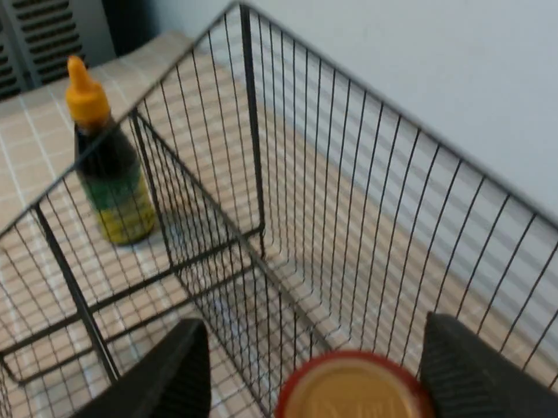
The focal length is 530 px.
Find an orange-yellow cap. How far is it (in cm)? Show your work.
Position in the image: (86, 100)
Endpoints: (65, 96), (100, 84)
Span in the image = √((100 - 65)² + (96 - 84)²) = 37 px
Physical span ≈ 3.0 cm
Depth = focal length × physical span / span in the image = 530 × 3.0 / 37 = 43.0 cm
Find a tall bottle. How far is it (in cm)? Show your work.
Position in the image: (110, 173)
Endpoints: (67, 65), (138, 240)
Span in the image = √((138 - 67)² + (240 - 65)²) = 189 px
Physical span ≈ 18.1 cm
Depth = focal length × physical span / span in the image = 530 × 18.1 / 189 = 50.8 cm
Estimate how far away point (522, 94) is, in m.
0.378
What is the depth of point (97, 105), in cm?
45.3
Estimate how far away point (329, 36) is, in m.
0.559
